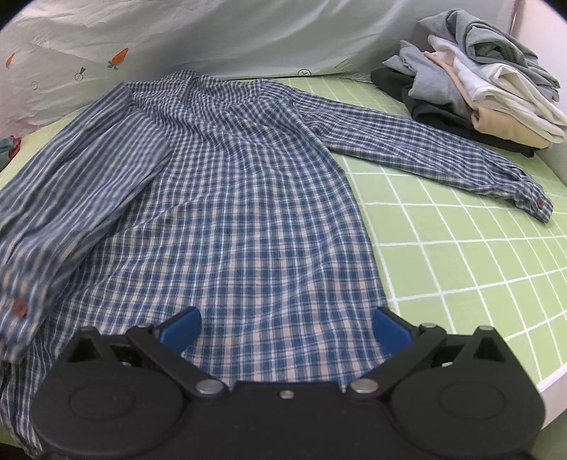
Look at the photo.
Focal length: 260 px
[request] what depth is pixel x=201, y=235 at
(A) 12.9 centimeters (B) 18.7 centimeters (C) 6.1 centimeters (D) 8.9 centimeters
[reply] (B)
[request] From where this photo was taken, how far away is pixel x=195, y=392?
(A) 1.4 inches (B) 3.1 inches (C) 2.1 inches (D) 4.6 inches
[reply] (C)
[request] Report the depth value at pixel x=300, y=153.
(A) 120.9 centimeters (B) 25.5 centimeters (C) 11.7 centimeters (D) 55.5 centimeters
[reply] (B)
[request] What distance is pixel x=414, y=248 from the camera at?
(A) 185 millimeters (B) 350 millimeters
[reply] (A)
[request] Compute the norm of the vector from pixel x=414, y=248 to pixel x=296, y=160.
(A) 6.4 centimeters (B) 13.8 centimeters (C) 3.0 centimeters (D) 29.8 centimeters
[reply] (B)
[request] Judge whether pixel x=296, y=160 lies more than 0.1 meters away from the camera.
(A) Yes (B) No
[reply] (A)
